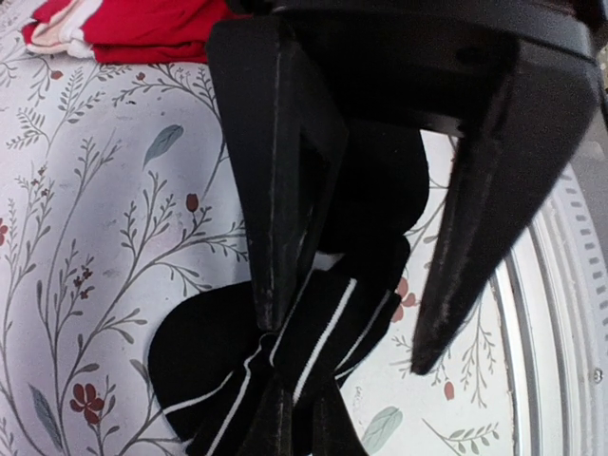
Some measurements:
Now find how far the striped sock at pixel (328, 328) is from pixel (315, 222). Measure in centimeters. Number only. 3.3
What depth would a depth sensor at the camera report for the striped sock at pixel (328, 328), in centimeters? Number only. 7.9
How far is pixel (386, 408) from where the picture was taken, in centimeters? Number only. 11.0
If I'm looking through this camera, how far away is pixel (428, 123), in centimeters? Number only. 9.6
